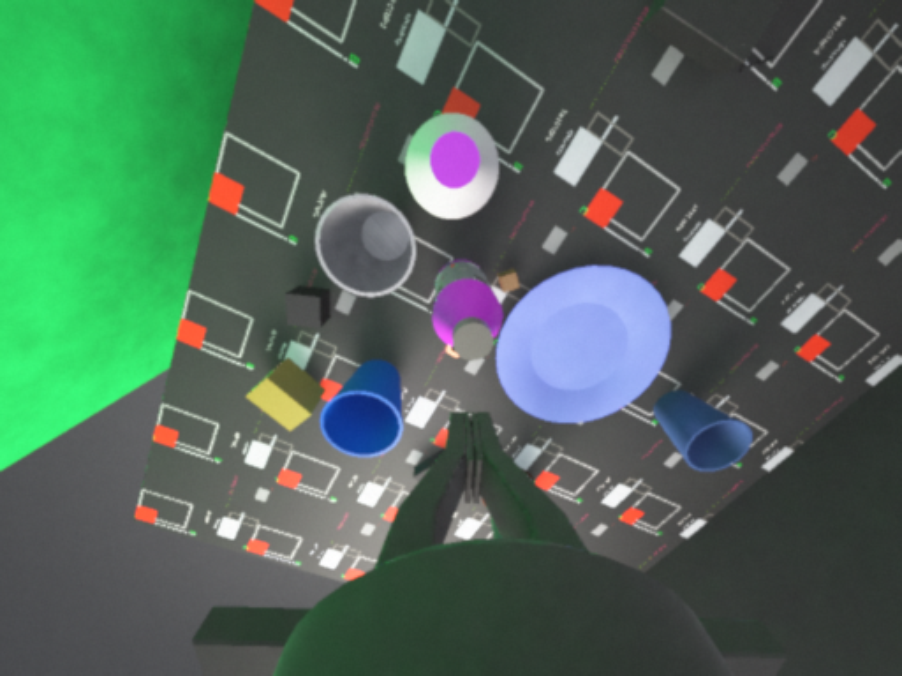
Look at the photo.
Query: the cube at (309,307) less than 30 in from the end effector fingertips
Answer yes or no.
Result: Yes.
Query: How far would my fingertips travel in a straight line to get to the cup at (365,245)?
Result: 11.7 in.
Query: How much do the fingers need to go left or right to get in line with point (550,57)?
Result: Right by 3.5 in.
